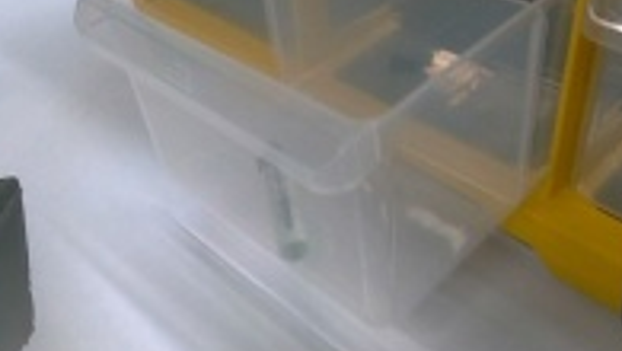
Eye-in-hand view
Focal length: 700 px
Prompt: Which is farther away in this picture, the spot at pixel (59, 43) or the spot at pixel (298, 103)? Tell me briefly.
Response: The spot at pixel (59, 43), it's more distant.

Prompt: Please tell me the depth of the spot at pixel (489, 39) as seen from the camera. No need to be exact. Tell me briefly.
Response: Looks like 7 inches.

Prompt: Which lies at a shorter distance from the camera: the spot at pixel (81, 164) or the spot at pixel (502, 260)? Tell me briefly.
Response: The spot at pixel (502, 260) is nearer the lens.

